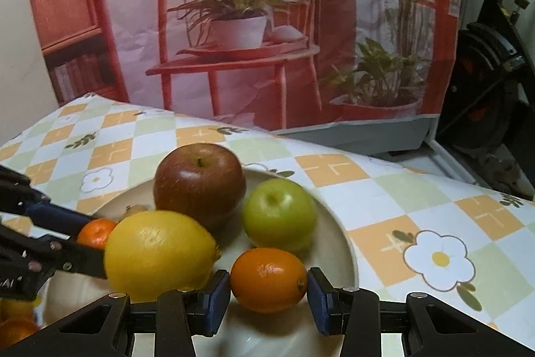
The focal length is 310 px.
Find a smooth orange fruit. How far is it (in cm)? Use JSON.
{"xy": [268, 279], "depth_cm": 13.0}
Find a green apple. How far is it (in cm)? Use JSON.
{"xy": [278, 213], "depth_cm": 18.2}
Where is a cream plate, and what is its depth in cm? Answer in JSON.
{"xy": [340, 236], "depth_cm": 18.5}
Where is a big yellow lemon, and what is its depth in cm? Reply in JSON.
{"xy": [160, 254], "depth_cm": 15.0}
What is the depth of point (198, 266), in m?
0.160
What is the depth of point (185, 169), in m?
0.192
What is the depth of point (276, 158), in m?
0.305
